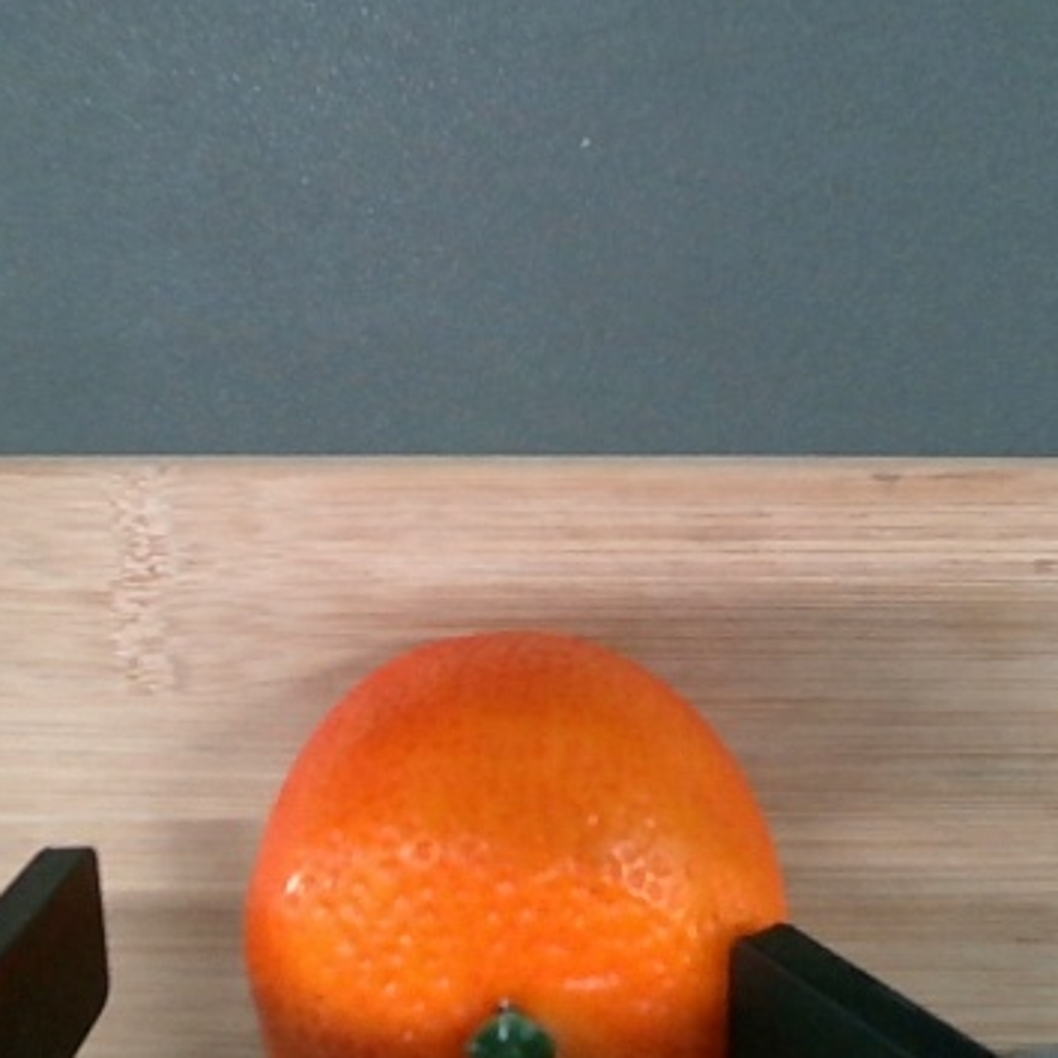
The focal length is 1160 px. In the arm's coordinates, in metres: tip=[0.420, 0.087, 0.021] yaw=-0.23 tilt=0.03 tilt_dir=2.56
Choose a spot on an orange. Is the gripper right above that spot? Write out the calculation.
Orange: pixel (512, 904)
Where the gripper would land: (444, 919)
Gap right in the image: about 0.011 m
Gap up in the image: about 0.018 m
Image right, in the arm's axes = (cos(yaw), sin(yaw)) = (cos(-0.23), sin(-0.23)) = (0.974, -0.228)
Image up, in the arm's axes = (-sin(yaw), cos(yaw)) = (0.228, 0.974)
Move = gap right * image right + gap up * image up = 0.011 * (0.974, -0.228) + 0.018 * (0.228, 0.974) = (0.015, 0.015) m
Target = tip + move = (0.420, 0.087) + (0.015, 0.015) = (0.435, 0.102) m
Distance to move = sqrt(0.015^2 + 0.015^2) = 0.021 m
Lined up (within 0.02 m)? 0.021 >= 0.02, so no
